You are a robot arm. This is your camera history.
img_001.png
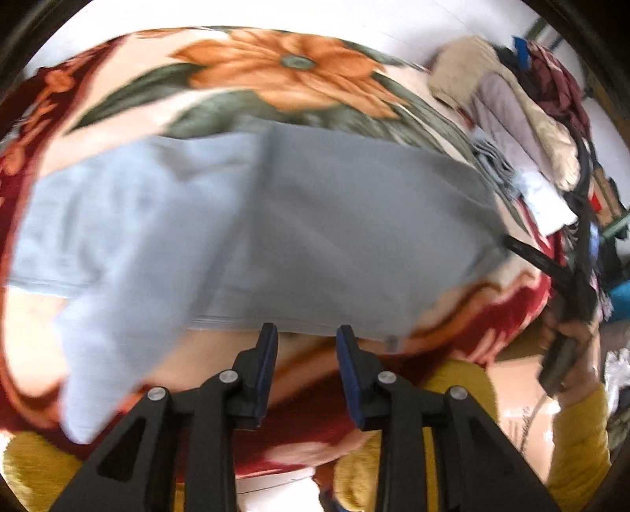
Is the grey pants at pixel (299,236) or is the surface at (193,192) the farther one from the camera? the grey pants at pixel (299,236)
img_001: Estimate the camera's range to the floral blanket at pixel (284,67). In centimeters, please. 34.8 centimeters
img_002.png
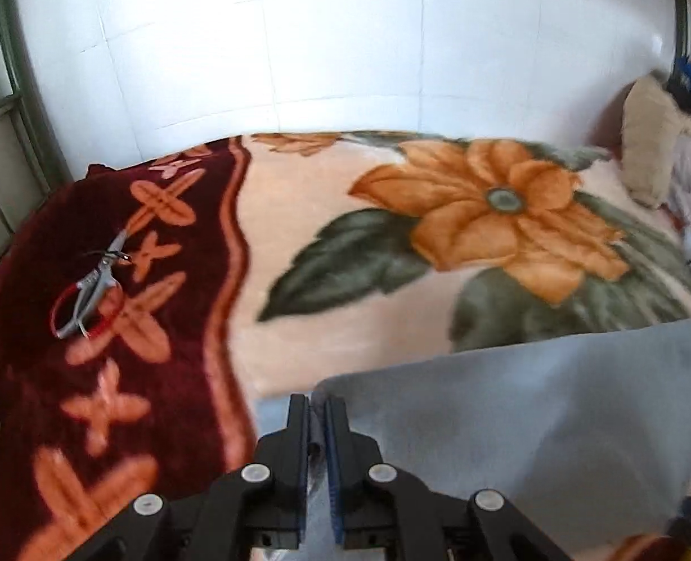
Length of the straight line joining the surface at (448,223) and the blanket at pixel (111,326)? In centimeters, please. 46.9 centimeters
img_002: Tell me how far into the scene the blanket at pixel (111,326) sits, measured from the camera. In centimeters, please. 32.7 centimeters
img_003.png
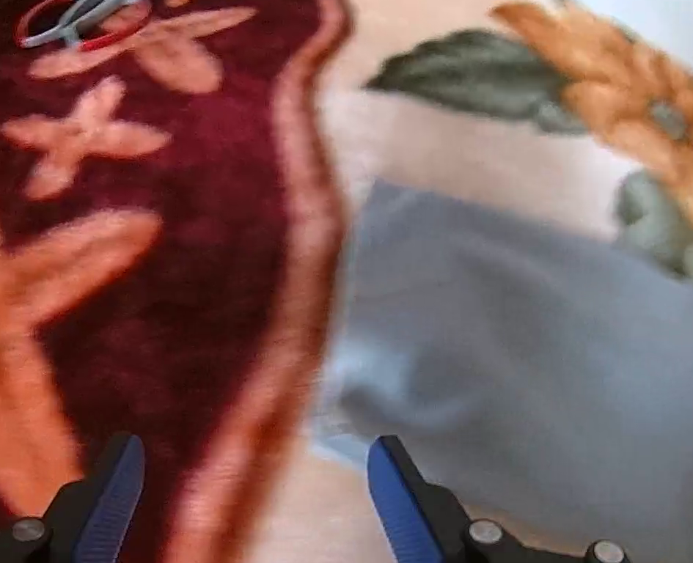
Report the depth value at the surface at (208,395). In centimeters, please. 15.6 centimeters
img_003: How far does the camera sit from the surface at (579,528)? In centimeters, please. 15.4 centimeters
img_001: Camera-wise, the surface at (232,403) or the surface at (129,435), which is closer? the surface at (129,435)
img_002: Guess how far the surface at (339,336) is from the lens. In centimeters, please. 32.2 centimeters
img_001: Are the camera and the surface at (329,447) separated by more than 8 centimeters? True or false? true
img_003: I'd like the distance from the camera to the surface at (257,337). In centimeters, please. 17.2 centimeters
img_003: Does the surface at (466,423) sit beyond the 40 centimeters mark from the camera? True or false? false
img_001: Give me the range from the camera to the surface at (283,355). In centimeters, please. 17.2 centimeters
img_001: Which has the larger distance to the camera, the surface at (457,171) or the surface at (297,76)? the surface at (297,76)
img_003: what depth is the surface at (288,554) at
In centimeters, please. 13.5 centimeters
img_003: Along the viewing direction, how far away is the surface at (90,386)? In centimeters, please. 14.6 centimeters
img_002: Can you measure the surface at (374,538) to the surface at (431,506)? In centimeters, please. 1.6 centimeters
